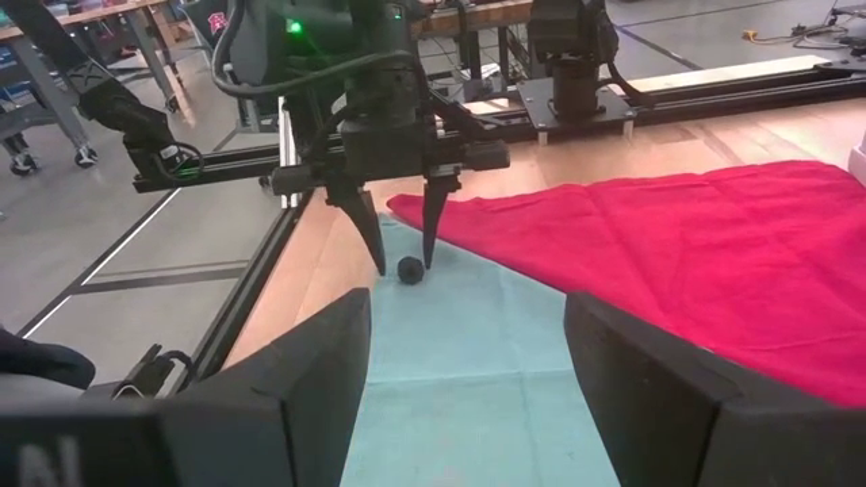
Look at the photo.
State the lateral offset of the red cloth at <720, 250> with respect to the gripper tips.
right 216 mm
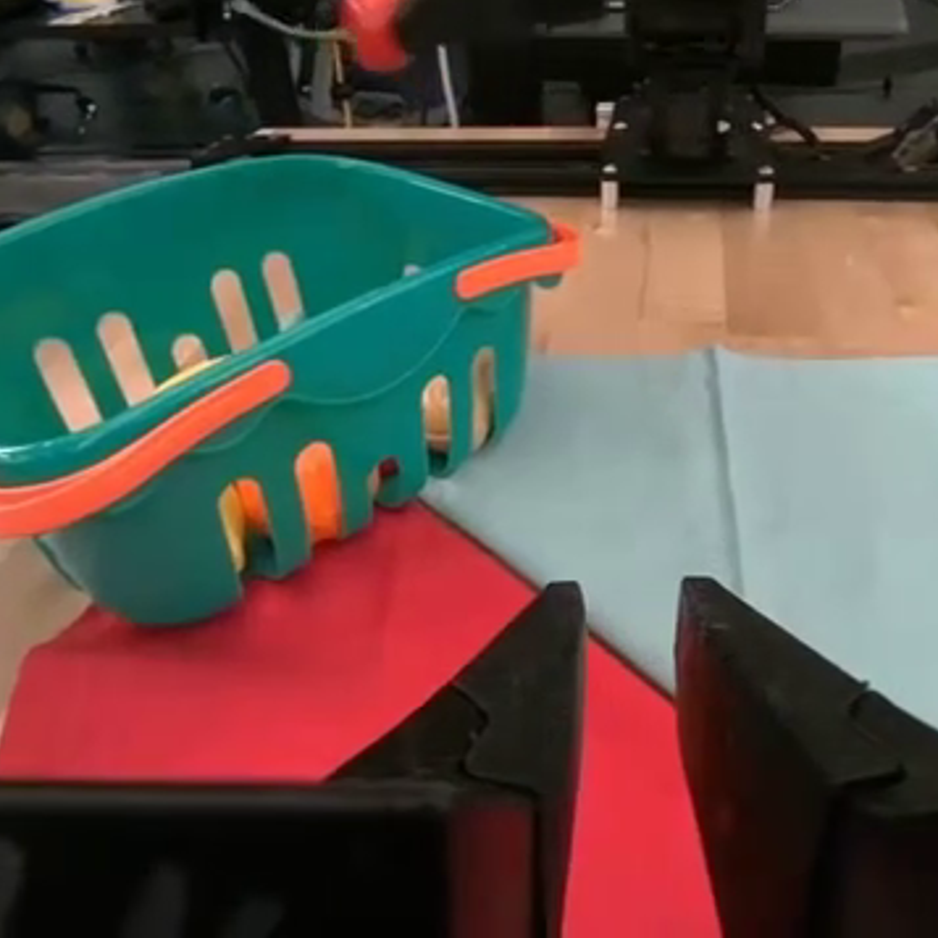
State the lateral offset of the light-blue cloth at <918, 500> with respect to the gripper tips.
right 129 mm
